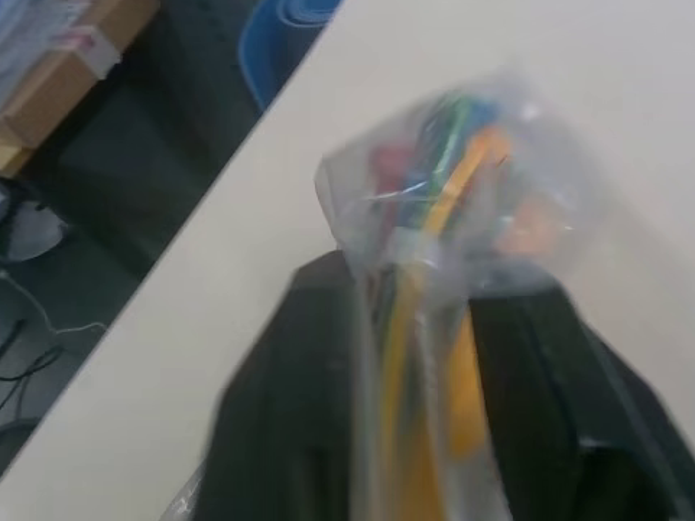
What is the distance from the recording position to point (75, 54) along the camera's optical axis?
2.426 ft

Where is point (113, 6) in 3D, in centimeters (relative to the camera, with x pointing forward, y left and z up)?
(76.7, 32.8, 35.6)

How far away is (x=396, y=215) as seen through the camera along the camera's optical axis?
105mm

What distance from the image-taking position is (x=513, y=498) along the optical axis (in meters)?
0.075

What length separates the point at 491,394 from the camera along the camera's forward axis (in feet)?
0.253

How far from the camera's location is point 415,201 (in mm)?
106

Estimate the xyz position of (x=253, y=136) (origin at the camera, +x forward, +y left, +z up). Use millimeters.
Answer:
(245, 41, 55)

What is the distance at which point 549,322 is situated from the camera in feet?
0.240

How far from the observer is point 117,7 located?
2.524ft

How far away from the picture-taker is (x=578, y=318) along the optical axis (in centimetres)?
7.4

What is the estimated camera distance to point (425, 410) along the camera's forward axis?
86mm
